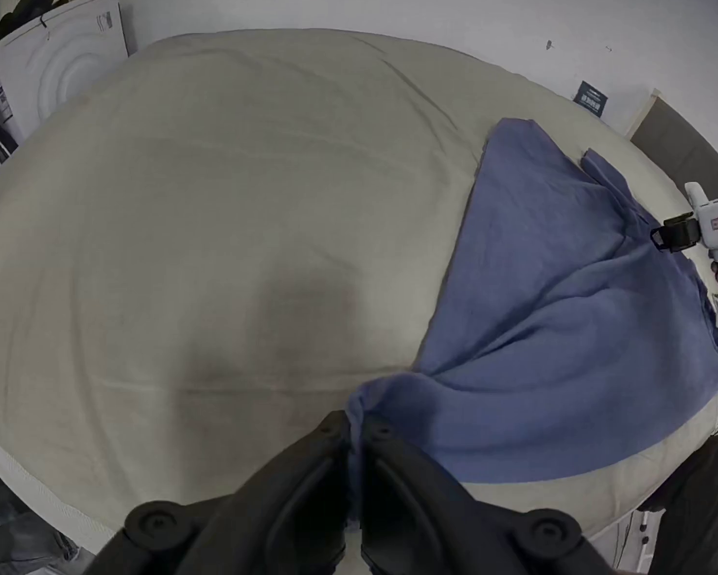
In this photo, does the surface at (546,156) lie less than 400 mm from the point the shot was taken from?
Yes
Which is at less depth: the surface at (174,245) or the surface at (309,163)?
The surface at (174,245) is closest.
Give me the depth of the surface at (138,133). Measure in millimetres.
Approximately 212 mm.
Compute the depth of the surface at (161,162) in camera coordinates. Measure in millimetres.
I'd say 187 mm.
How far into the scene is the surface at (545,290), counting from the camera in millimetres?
196 mm, roughly.
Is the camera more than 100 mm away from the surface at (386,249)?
Yes
